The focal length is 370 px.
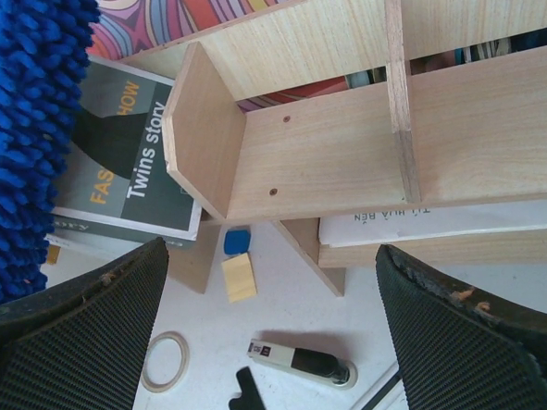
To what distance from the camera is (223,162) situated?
0.38 meters

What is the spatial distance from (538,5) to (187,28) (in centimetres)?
54.7

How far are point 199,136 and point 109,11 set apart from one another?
434 millimetres

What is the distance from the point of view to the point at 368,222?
16.74 inches

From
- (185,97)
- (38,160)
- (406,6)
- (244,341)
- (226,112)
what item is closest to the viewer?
(38,160)

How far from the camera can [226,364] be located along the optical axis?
55.7 centimetres

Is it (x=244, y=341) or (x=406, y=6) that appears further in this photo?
(x=244, y=341)

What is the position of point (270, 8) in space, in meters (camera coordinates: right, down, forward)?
(-0.002, -0.171, 0.319)

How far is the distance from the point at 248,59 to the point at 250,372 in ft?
1.40

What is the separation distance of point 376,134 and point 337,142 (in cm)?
3.7

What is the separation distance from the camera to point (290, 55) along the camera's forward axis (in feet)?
1.14

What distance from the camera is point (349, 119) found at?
366mm

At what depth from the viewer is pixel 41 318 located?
71 mm

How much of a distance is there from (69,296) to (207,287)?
0.58 m

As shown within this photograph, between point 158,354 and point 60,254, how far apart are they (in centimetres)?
43.1

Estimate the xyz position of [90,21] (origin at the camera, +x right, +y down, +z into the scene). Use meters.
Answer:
(-0.145, -0.145, 0.289)

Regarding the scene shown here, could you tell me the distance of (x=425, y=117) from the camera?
0.33m

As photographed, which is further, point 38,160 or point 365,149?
point 365,149

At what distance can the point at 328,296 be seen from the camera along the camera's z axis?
545 millimetres

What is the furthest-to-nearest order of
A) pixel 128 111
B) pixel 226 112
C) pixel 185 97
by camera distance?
pixel 226 112, pixel 128 111, pixel 185 97

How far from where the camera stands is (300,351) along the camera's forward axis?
46.9 centimetres

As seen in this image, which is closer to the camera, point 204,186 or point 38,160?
point 38,160

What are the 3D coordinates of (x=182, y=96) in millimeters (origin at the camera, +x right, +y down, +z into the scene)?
(-80, -96, 325)
